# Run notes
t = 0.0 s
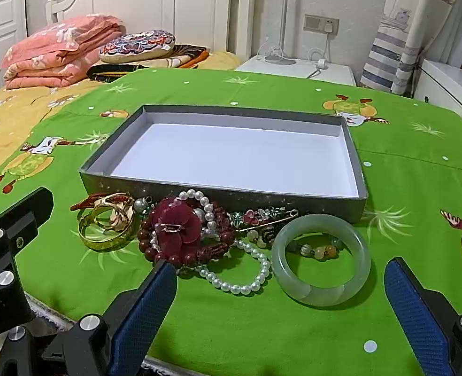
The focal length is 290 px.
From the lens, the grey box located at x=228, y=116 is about 16 in away.
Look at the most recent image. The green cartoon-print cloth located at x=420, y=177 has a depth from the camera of 12 in.
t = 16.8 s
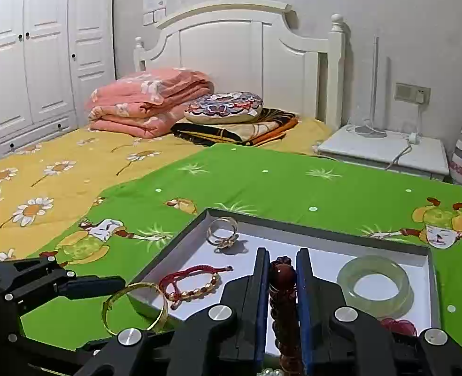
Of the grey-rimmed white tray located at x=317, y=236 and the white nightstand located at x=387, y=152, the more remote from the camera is the white nightstand.
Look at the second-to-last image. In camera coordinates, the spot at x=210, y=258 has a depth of 9 in.
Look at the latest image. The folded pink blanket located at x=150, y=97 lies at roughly 55 in from the camera.
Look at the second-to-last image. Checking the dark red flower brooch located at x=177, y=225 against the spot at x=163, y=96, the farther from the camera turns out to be the spot at x=163, y=96.
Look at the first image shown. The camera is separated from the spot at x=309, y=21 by 49 in.
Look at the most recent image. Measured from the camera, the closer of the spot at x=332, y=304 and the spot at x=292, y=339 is the spot at x=332, y=304.
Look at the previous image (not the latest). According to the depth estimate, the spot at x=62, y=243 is 10 in from the camera.
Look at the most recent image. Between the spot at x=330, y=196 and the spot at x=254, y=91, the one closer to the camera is the spot at x=330, y=196.
